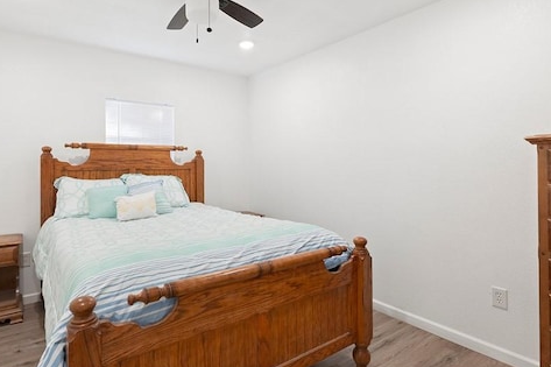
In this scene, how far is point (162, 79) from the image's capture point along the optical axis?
12.0ft

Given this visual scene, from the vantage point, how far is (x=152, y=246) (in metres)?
1.72

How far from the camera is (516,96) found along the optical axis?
7.21 ft

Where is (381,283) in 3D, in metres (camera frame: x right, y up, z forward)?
(0.93, -0.89, 3.05)

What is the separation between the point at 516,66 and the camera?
7.16 feet

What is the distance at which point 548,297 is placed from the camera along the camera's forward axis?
5.93 feet

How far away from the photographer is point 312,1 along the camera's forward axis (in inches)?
95.3

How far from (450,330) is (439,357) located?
11.5 inches

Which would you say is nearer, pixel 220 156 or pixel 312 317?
pixel 312 317

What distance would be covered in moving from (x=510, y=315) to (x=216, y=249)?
1.99m

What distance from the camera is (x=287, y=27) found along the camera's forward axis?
9.38 feet

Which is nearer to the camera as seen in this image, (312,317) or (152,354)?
(152,354)

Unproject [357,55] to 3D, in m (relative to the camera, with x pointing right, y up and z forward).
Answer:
(0.77, 1.23, 3.07)

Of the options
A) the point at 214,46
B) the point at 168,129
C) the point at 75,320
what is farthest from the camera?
the point at 168,129

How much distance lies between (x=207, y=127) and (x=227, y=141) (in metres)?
0.35

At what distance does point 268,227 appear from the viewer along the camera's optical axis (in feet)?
7.12

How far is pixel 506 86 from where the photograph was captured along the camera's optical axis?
2233 mm

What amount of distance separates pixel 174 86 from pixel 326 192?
222 centimetres

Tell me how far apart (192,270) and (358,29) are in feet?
8.63

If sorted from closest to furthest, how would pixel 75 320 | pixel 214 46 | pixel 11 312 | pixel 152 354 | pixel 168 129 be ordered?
pixel 75 320, pixel 152 354, pixel 11 312, pixel 214 46, pixel 168 129

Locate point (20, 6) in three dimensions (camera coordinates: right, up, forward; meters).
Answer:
(-2.01, 1.40, 2.24)

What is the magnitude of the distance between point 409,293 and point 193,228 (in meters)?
1.87
